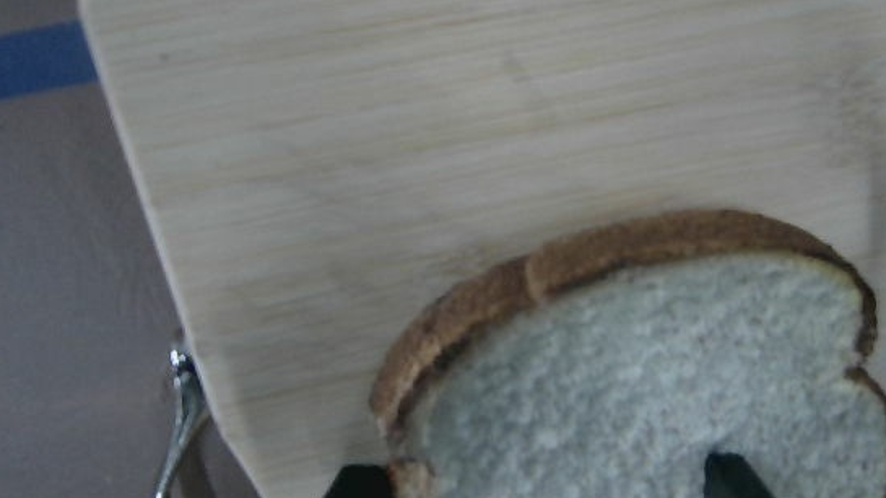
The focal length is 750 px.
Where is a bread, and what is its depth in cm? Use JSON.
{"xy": [555, 402], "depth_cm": 12.6}
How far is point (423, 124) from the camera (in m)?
0.121
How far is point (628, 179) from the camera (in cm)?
13.1
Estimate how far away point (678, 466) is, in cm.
13.7
